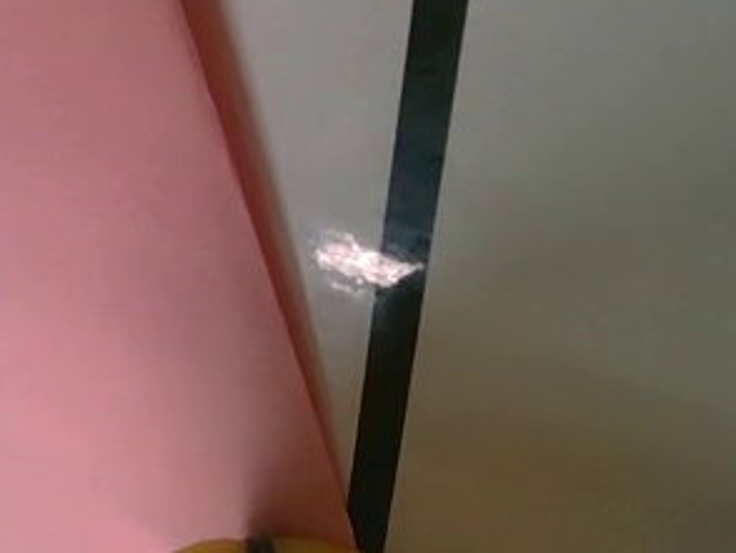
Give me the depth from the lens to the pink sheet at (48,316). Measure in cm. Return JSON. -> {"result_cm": 10}
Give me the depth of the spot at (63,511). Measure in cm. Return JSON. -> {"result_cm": 11}
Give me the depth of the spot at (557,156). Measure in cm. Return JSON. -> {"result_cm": 7}
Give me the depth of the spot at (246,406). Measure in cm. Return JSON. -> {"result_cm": 9}
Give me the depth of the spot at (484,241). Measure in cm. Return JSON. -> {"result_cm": 7}
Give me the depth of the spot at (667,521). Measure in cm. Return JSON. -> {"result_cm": 7}
